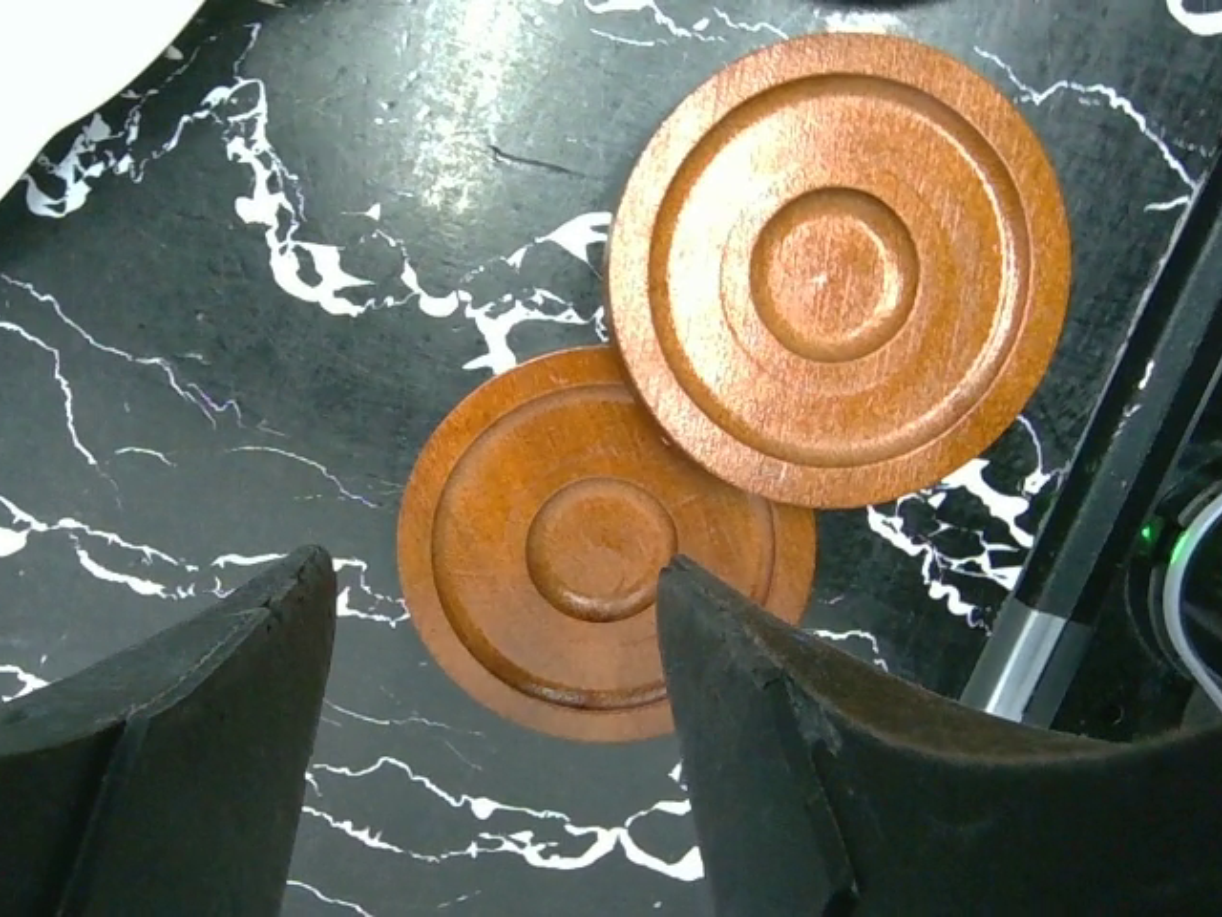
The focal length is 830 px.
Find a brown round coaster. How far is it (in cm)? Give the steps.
Position in the image: (839, 277)
Edge pixels: (610, 270), (1068, 270)
Size in the image = 1068 - 610 = 458 px
True size ~ 10.7 cm
Distance from the camera = focal length * true size / size in the image = 830 * 10.7 / 458 = 19.4 cm
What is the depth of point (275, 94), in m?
0.21
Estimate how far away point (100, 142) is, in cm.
21.2
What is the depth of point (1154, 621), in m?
0.21
